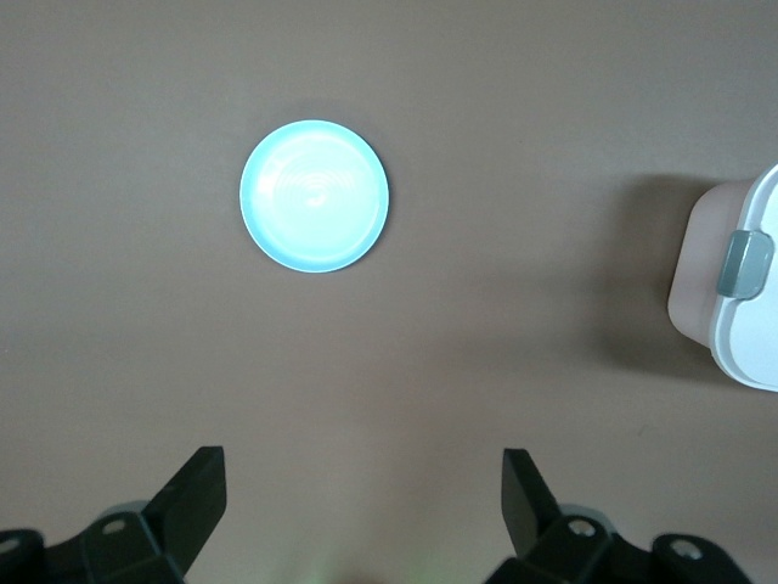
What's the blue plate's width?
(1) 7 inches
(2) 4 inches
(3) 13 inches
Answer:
1
